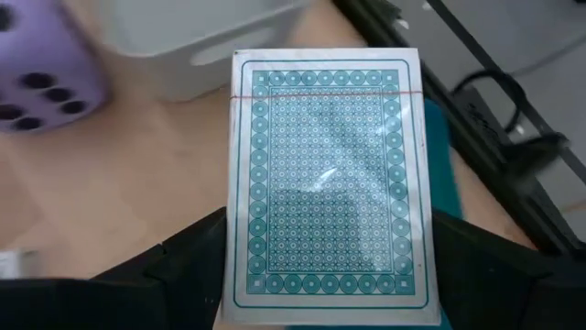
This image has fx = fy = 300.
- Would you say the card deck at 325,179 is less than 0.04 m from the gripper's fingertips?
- Yes.
